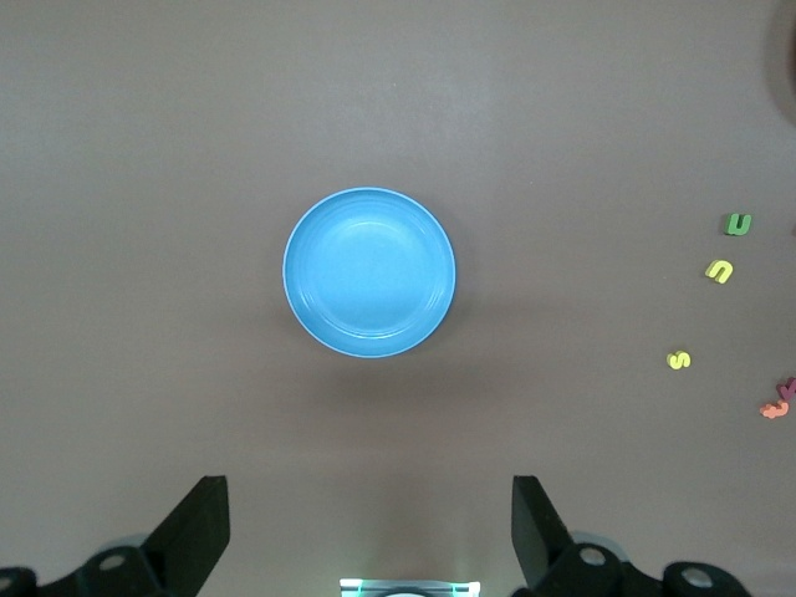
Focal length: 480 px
From the fingertips, the distance to the blue plate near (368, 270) comes to 41.2 centimetres.
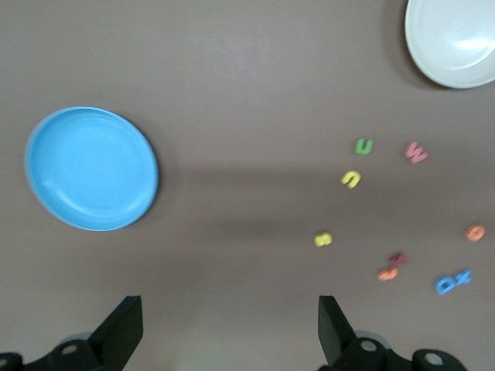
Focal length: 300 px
From the fingertips, the distance to the blue plate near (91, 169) comes to 40.6 centimetres.
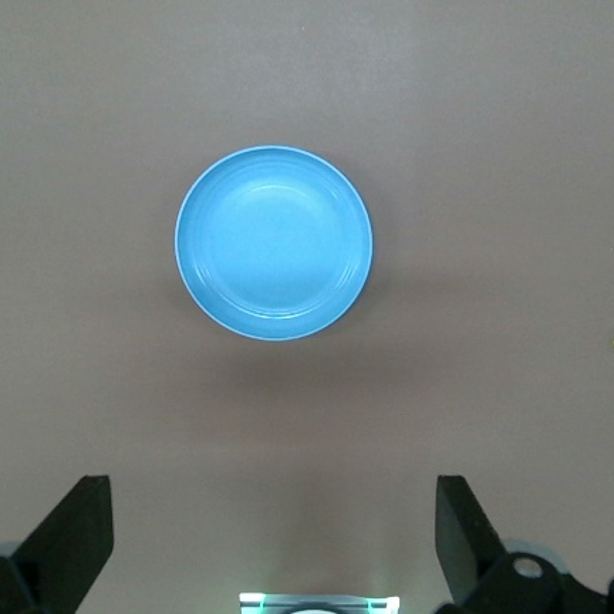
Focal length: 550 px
From the fingertips, the distance to the blue plate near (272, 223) comes to 41.3 centimetres.
